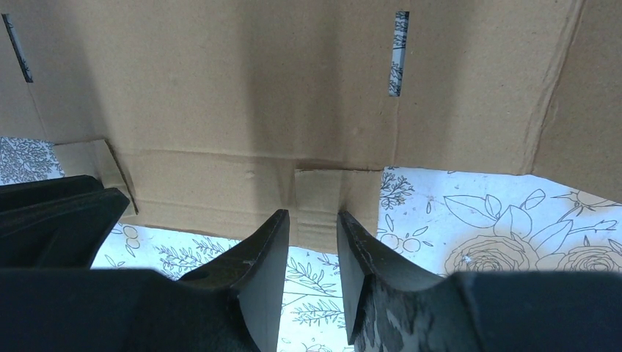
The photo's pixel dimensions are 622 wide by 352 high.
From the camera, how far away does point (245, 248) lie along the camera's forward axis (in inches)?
3.84

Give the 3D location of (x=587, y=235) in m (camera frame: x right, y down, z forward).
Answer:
(0.117, 0.024, 0.134)

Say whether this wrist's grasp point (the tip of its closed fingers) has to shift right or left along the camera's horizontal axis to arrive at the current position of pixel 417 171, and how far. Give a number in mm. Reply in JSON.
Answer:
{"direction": "right", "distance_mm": 45}

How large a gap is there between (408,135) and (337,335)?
0.421 feet

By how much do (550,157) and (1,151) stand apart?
27.8 centimetres

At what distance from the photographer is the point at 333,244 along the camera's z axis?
6.29 inches

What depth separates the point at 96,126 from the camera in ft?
0.524

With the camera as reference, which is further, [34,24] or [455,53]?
[34,24]

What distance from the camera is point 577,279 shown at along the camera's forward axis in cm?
3.3

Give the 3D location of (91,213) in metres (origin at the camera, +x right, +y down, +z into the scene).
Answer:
(-0.103, 0.015, 0.146)

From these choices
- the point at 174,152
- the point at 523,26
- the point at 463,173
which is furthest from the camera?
the point at 174,152

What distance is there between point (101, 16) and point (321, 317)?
0.610 ft

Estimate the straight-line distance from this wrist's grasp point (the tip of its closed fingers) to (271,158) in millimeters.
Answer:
34

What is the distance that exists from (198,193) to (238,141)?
0.130 feet

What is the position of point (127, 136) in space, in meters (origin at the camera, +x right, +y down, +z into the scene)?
(-0.094, -0.022, 0.158)

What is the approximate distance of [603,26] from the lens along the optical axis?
0.332ft

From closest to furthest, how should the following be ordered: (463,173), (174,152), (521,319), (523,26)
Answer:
(521,319) < (523,26) < (463,173) < (174,152)

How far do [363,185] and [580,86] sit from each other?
0.280ft

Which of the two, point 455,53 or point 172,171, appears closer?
point 455,53

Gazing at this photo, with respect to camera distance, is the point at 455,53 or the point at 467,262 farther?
the point at 467,262

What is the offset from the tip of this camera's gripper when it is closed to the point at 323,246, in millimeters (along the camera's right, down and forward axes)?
(6, 15, 12)

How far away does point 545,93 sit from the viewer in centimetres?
11.3

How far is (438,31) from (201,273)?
11.0 centimetres

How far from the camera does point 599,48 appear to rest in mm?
103

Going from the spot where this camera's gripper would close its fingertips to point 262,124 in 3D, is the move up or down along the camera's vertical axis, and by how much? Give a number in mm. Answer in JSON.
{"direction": "up", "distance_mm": 43}

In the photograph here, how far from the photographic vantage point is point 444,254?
151mm

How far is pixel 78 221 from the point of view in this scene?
0.140m
